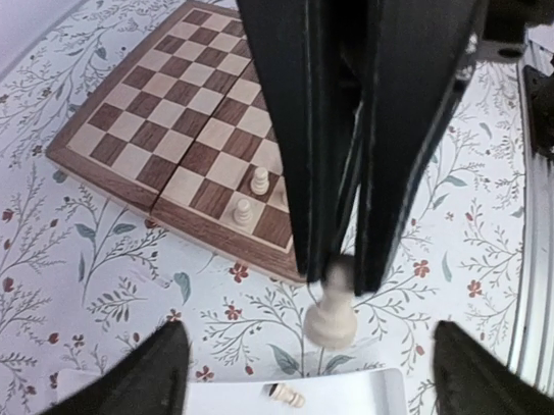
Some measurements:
From the wrist camera, does the white three-compartment tray located at x=369, y=393 show up left or right of the gripper?
right
How far left or right should I steer the arm to line up with the pawn located at x=331, y=319? (Unit: mm) Digits only. Positive means right.
5
In the end effector's frame, where vertically is the white three-compartment tray located at x=369, y=393 compared with the gripper's line of pointing? (Unit: mm) Digits only. Positive means down.
187
What's the approach-axis offset to the white three-compartment tray located at x=369, y=393 from the fingertips? (Unit: mm) Digits only.
77
Compute the up-down displacement of the pawn located at x=331, y=319 from the gripper's pointing axis in the gripper's frame. (Unit: mm) Digits only. Use signs: + is down.
-16
